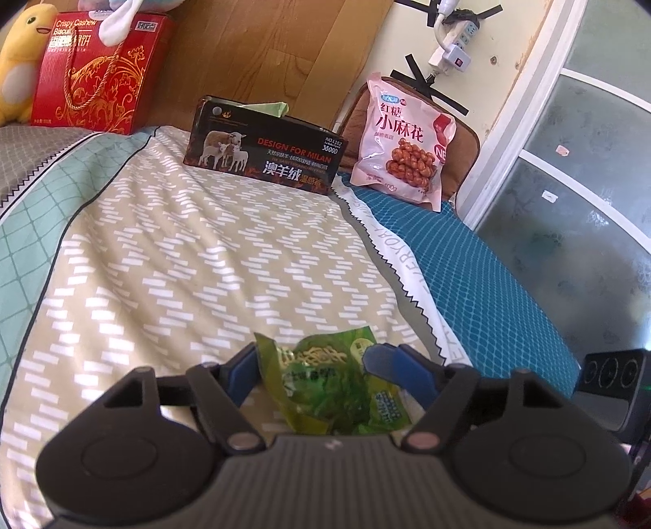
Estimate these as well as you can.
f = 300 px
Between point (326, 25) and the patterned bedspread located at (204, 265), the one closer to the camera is the patterned bedspread located at (204, 265).
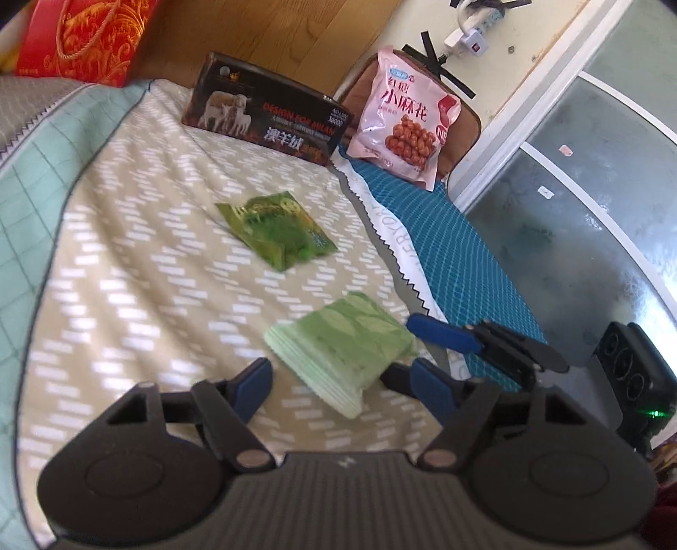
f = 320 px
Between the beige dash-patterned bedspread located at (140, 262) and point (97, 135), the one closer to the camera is the beige dash-patterned bedspread located at (140, 262).
